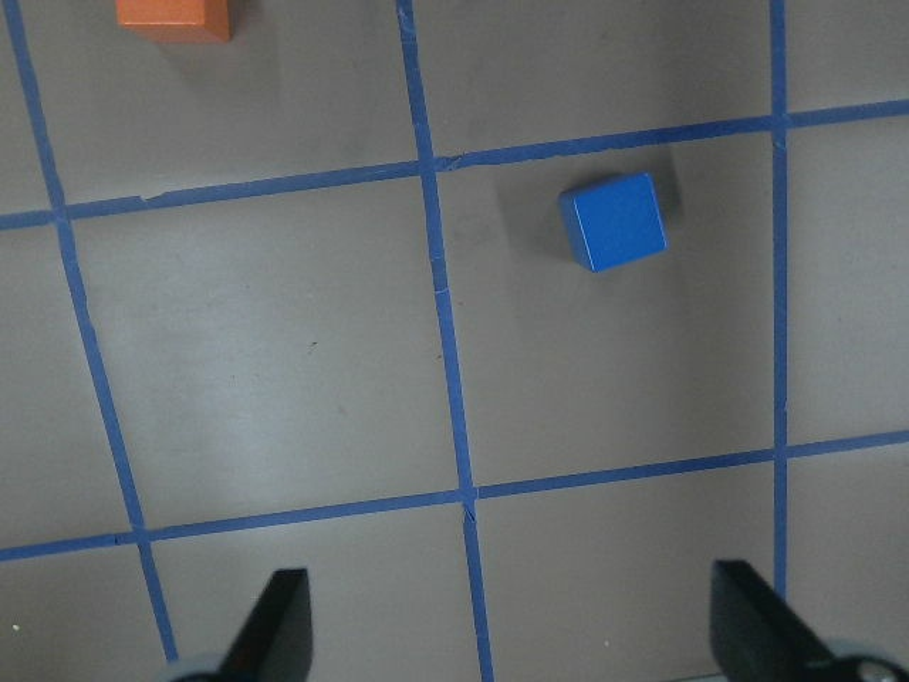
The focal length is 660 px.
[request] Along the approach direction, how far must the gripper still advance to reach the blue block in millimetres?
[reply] 253
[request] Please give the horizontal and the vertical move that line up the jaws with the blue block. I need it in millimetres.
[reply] 83 right; 107 up
